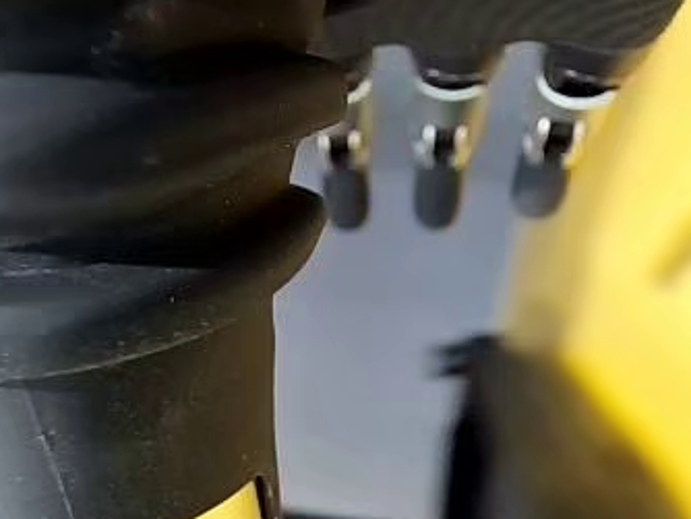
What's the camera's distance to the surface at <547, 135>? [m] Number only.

0.157

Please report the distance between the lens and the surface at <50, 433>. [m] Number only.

0.065

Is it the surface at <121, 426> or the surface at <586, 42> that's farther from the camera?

surface at <586, 42>

